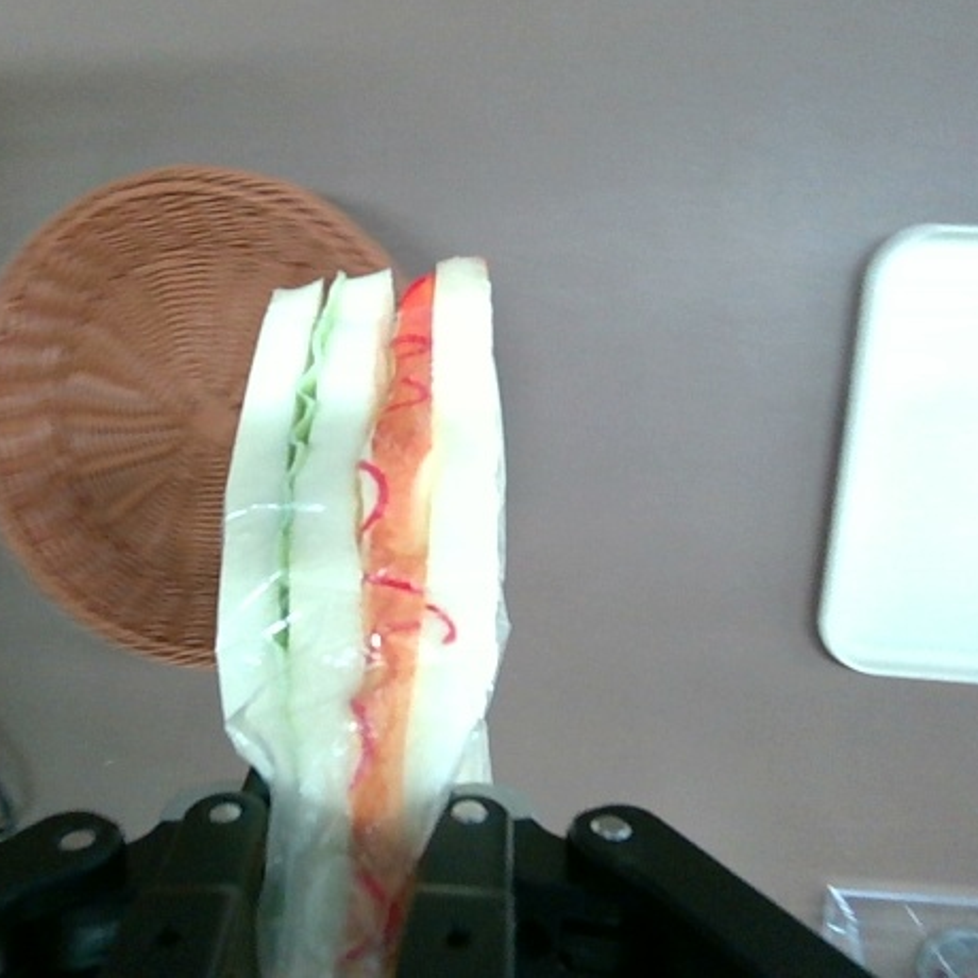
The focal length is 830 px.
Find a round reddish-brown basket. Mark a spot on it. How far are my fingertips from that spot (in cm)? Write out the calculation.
Where the fingertips would meet: pixel (359, 743), depth ≈ 16.3 cm
Round reddish-brown basket: pixel (120, 324), depth ≈ 51.6 cm
Forward = object depth - fingertip depth = 51.6 - 16.3 = 35.3 cm
Right of the fingertips ≈ -17.6 cm
Down from the fingertips ≈ -14.9 cm
Straight-line distance = sqrt(forward^2 + right^2 + down^2) = sqrt(35.3^2 + (-17.6)^2 + (-14.9)^2) = 42.2 cm
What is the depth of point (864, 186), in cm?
46.5
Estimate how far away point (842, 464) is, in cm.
49.1
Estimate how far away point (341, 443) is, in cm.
14.6
